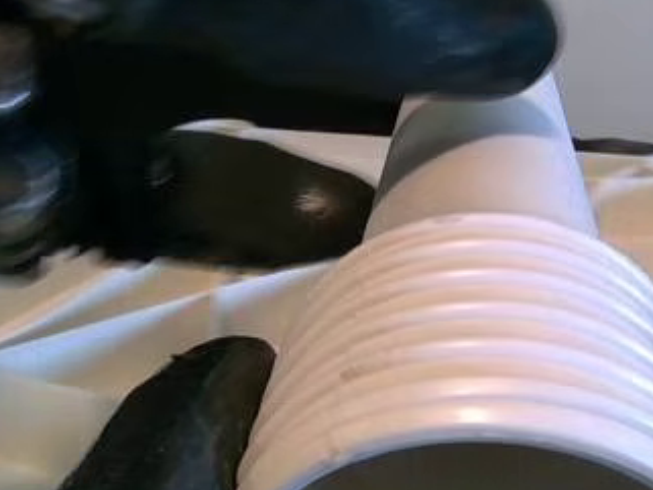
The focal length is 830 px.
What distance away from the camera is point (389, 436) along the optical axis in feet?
0.202

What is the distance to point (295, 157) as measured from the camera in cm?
14.4

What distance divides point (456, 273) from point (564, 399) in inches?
0.66

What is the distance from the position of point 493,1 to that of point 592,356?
46 millimetres

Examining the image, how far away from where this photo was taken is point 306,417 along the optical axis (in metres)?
0.068

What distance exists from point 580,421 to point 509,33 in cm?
5.1

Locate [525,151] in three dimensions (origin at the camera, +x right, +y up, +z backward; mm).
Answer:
(28, 13, -112)

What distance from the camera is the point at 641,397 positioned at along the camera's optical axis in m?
0.065

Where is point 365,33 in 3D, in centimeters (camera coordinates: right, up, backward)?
(0.4, 2.3, -8.9)

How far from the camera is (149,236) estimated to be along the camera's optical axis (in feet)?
0.449

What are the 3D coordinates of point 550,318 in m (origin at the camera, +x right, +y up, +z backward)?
(0.019, -0.006, -0.068)

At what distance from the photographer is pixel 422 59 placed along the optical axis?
0.093 metres

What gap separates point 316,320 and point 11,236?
4.5 cm

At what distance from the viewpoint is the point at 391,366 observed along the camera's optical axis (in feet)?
0.218

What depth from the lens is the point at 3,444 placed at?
0.265 meters

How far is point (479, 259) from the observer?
7.5 cm
